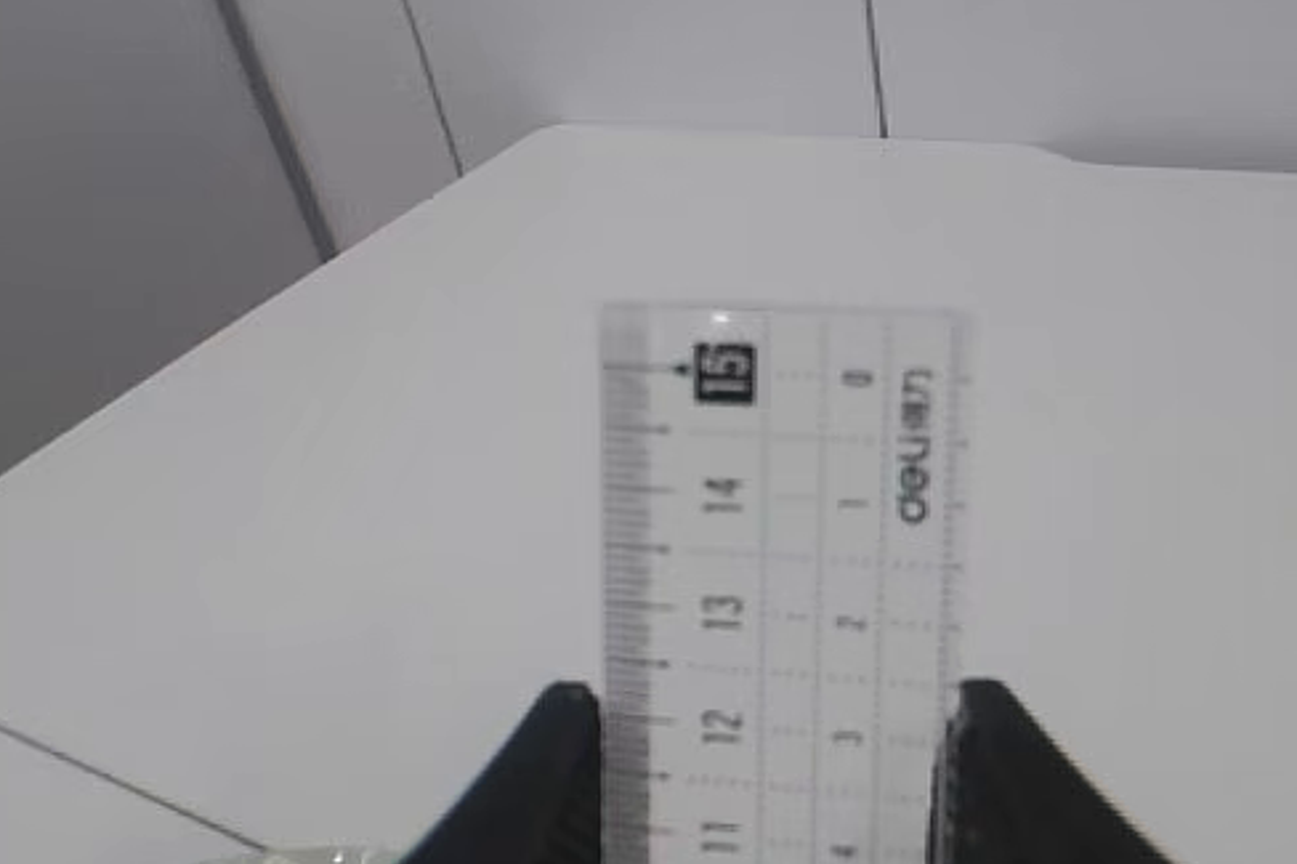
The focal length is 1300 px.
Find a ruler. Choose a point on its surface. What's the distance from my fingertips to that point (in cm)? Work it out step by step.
Where the fingertips would meet: at (766, 720), depth ≈ 12.1 cm
Ruler: at (782, 445), depth ≈ 10.3 cm
Forward = object depth − fingertip depth = 10.3 − 12.1 = -1.8 cm
Right of the fingertips ≈ 0.1 cm
Down from the fingertips ≈ -2.6 cm
Distance = √(forward² + right² + down²) = √((-1.8)² + 0.1² + (-2.6)²) = 3.2 cm
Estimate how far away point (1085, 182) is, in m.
0.775
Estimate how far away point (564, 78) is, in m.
0.969
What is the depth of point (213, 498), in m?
0.659
